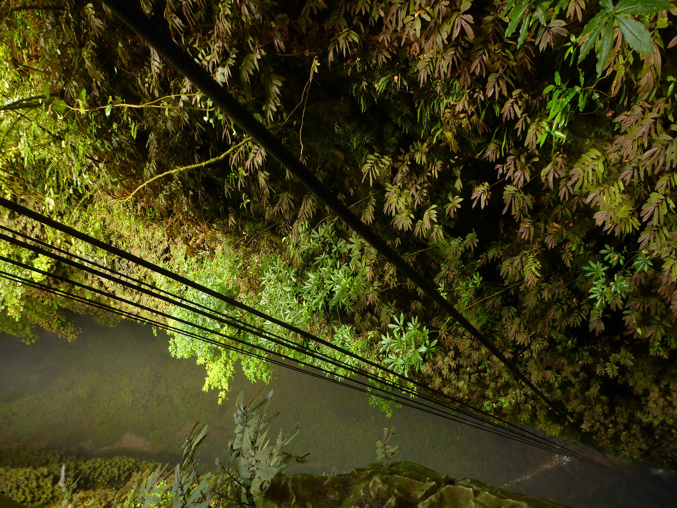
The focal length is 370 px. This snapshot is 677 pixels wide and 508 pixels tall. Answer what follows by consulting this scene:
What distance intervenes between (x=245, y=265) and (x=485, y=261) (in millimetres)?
1711

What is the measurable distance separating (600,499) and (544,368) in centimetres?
139

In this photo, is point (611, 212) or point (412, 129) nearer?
point (611, 212)

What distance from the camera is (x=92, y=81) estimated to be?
1.73 meters

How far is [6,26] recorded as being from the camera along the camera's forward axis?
1.68 metres

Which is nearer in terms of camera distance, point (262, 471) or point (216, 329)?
point (262, 471)

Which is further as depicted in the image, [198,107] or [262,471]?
[198,107]

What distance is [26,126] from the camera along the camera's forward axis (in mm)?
2100

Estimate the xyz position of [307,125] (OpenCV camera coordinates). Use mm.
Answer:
(-141, -580, 1687)

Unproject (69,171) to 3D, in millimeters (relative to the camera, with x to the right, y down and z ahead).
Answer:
(-1670, -514, 2322)

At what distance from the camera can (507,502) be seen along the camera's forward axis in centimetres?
115

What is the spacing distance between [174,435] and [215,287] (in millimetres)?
2465

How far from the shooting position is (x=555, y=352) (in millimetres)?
2477

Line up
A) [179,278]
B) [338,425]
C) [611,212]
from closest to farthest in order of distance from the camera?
1. [179,278]
2. [611,212]
3. [338,425]

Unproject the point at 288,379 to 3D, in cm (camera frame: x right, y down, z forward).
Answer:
(-54, 138, 409)

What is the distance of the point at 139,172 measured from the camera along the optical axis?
90.3 inches

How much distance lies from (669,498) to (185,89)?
4.12 metres

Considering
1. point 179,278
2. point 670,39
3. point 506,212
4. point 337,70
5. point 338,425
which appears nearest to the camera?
point 179,278

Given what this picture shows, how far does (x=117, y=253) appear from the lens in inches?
14.0

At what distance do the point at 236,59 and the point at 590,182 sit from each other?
1317 mm

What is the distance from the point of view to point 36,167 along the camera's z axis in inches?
99.2

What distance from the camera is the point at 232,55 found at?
1378 millimetres

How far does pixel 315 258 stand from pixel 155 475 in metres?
1.32
